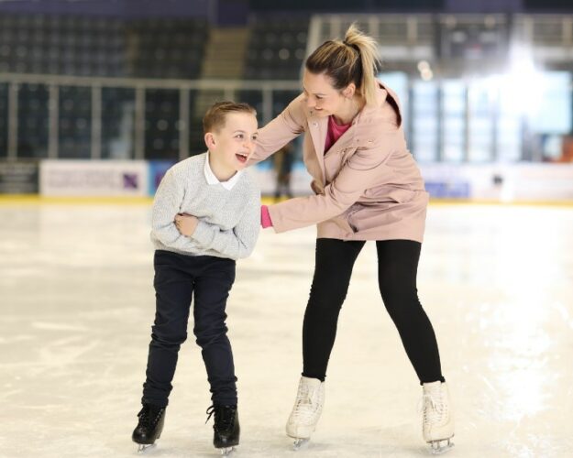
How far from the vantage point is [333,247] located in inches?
216

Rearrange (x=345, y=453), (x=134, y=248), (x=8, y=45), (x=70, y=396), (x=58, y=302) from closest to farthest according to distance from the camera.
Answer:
(x=345, y=453), (x=70, y=396), (x=58, y=302), (x=134, y=248), (x=8, y=45)

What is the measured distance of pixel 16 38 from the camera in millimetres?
42367

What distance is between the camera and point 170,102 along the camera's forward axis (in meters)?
36.9

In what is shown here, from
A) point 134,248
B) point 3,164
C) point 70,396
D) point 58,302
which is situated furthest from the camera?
point 3,164

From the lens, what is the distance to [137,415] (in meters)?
5.77

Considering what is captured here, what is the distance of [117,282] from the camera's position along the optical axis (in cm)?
1223

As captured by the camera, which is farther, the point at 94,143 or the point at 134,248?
the point at 94,143

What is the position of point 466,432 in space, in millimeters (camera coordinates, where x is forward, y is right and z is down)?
(5648, 533, 605)

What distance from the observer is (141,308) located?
10202 millimetres

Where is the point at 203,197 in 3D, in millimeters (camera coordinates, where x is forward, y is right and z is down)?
(4967, -218, -82)

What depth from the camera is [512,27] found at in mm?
39520

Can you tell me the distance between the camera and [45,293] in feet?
36.6

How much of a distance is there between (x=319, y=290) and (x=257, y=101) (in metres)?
31.2

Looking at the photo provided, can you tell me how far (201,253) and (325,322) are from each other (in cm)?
62

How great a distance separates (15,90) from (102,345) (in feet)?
89.3

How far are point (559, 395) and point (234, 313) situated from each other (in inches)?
139

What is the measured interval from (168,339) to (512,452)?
1.00 meters

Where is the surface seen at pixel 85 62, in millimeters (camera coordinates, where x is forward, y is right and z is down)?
(42306, -4460, -3696)

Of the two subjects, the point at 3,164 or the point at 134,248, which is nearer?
the point at 134,248

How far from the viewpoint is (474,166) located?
34.7m

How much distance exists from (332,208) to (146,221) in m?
18.2

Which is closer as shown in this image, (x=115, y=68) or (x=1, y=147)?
(x=1, y=147)
